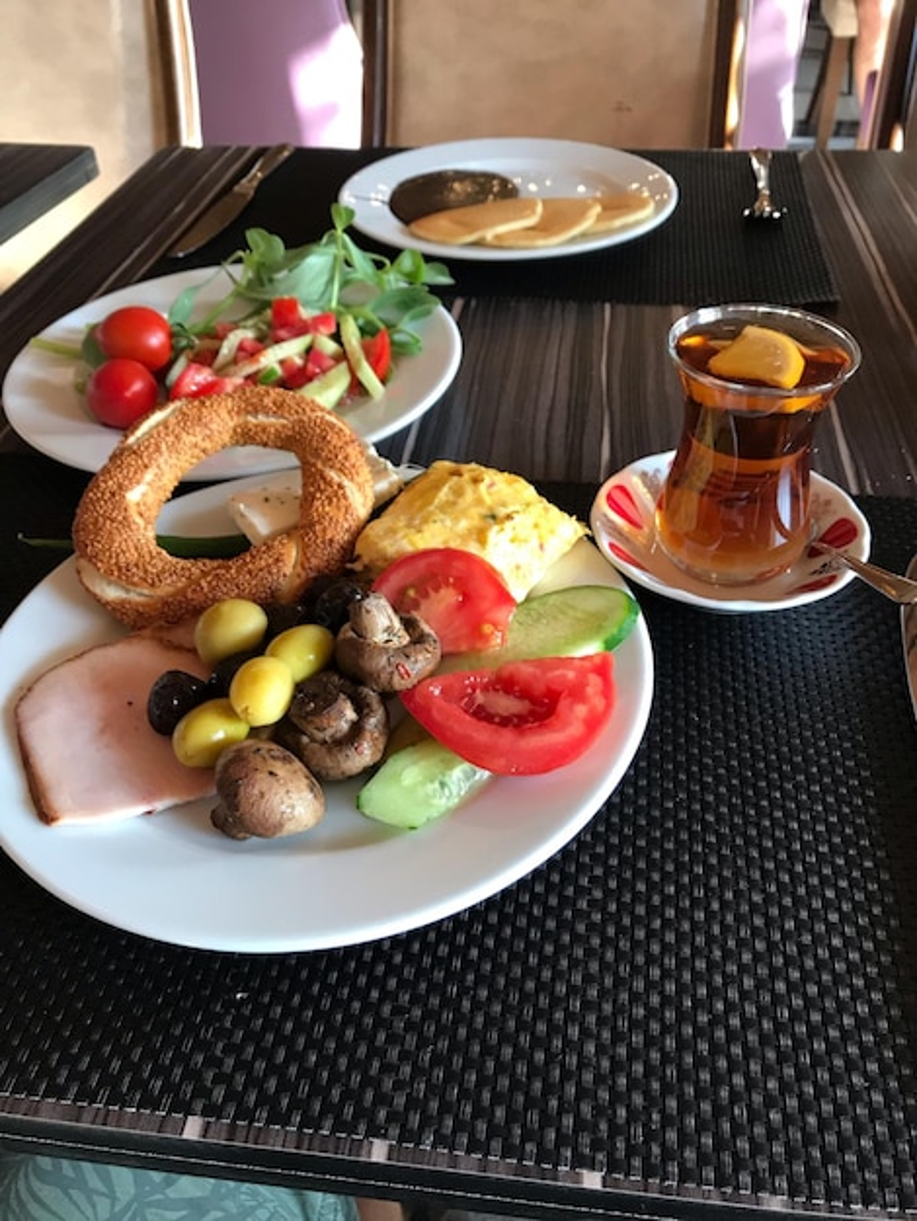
Roughly how long would you say the tea saucer at (668, 580) is? Answer in centimetres. Round it. Don't use digits.
twelve centimetres
Bigger object, the bread ring at (162, 469) or the large white plate at (525, 174)? answer pls
the large white plate
how long is the thing, the tulip-shaped tea glass at (748, 437)
Answer in centimetres. Round it. Don't use digits.
twelve centimetres
To grasp the tulip-shaped tea glass at (748, 437), what opening width is needed? Answer in centimetres. Round it. Don't use digits.
five centimetres
Which is the closer of the two, the large white plate at (525, 174) or the bread ring at (162, 469)?
the bread ring
How much distance separates the camera from the woven placemat at (613, 272)? Answer in centimetres. Round it. Don't use digits.
ninety-three centimetres
